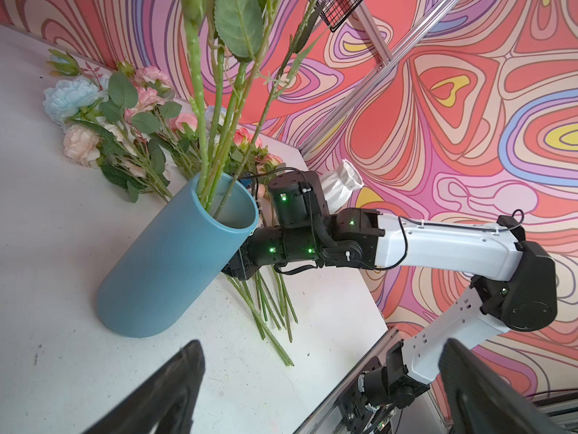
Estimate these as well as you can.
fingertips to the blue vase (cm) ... 17.5
